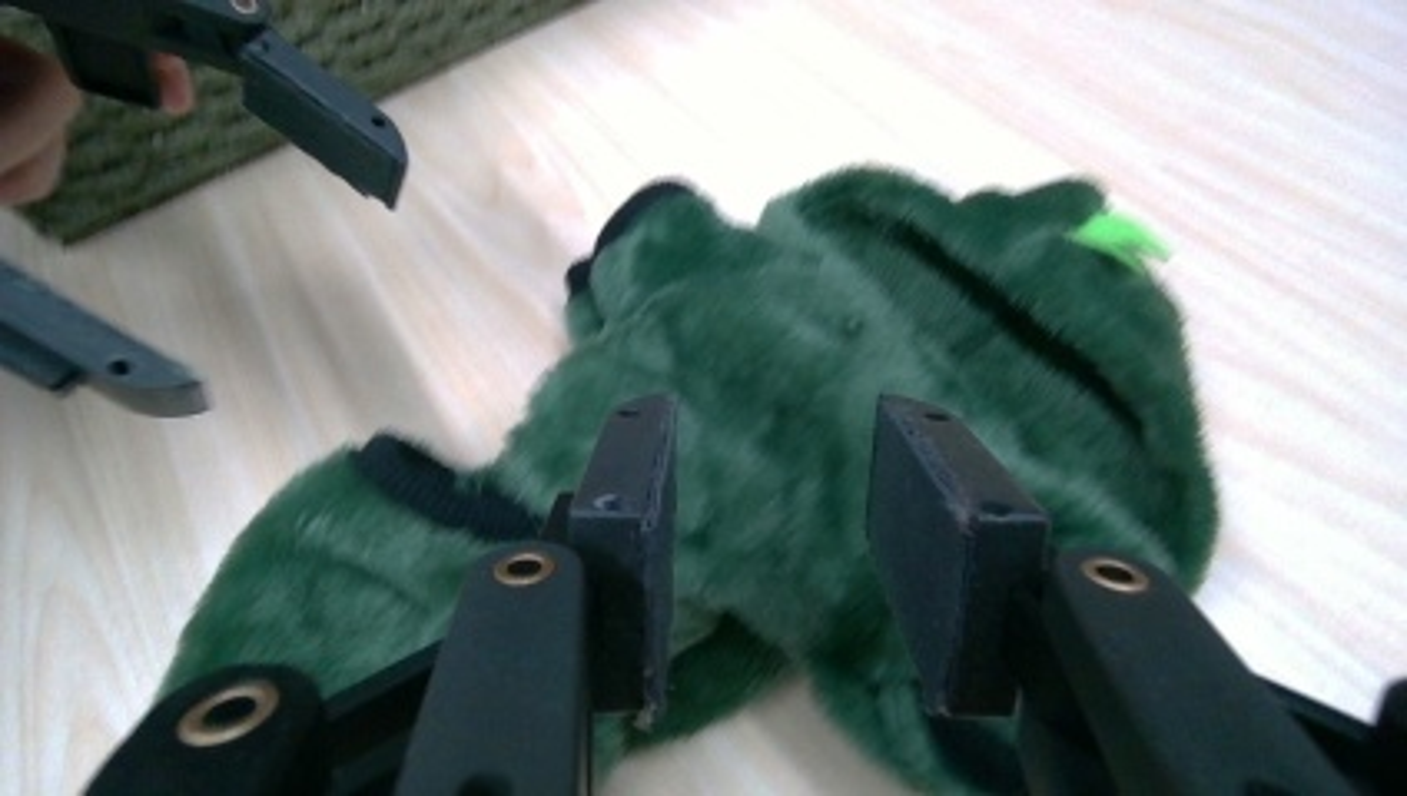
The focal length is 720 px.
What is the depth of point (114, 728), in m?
0.181
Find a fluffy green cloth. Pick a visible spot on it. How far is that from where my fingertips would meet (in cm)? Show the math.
Where the fingertips would meet: at (759, 453), depth ≈ 11.2 cm
Fluffy green cloth: at (900, 290), depth ≈ 19.3 cm
Forward = object depth - fingertip depth = 19.3 - 11.2 = 8.1 cm
Right of the fingertips ≈ 4.5 cm
Down from the fingertips ≈ -3.8 cm
Straight-line distance = √(forward² + right² + down²) = √(8.1² + 4.5² + (-3.8)²) = 10.0 cm
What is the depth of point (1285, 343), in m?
0.199
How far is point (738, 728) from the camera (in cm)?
16.6
